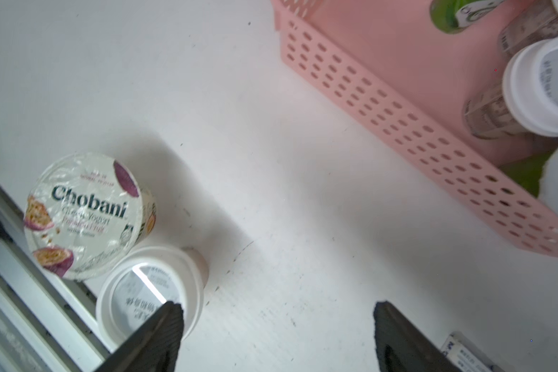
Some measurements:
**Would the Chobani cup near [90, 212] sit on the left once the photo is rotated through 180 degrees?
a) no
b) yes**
a) no

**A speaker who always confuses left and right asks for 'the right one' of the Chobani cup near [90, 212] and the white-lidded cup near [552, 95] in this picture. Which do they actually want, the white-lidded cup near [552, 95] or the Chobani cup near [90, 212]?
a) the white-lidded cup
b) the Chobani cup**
b) the Chobani cup

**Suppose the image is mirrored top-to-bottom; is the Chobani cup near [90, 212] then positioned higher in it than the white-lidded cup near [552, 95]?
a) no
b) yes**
b) yes

